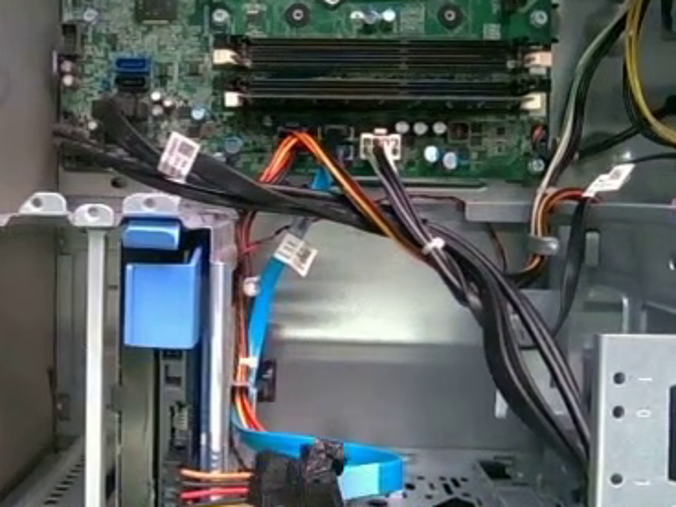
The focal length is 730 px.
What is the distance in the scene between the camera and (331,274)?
1.270 feet

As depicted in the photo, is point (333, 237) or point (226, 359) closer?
point (226, 359)

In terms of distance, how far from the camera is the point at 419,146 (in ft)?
1.19

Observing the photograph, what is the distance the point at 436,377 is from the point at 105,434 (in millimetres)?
203

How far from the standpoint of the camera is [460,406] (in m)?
0.40

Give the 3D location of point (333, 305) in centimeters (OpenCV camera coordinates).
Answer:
(-0.3, 2.7, 38.8)

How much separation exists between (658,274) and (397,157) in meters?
0.12

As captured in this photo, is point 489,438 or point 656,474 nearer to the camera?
point 656,474

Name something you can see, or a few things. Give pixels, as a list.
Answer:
- blue data cable (373, 473)

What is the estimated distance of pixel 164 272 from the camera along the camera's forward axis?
0.732 feet

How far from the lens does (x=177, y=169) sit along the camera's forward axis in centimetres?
29.4

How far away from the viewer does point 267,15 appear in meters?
0.36

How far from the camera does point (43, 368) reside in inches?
13.81

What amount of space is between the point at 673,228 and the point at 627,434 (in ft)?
0.23

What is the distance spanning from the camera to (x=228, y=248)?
27.6cm

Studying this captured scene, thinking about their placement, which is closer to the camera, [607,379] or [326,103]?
[607,379]

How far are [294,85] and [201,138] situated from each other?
0.177 ft

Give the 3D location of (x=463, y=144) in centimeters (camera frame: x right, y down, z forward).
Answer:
(6.1, -5.4, 36.6)
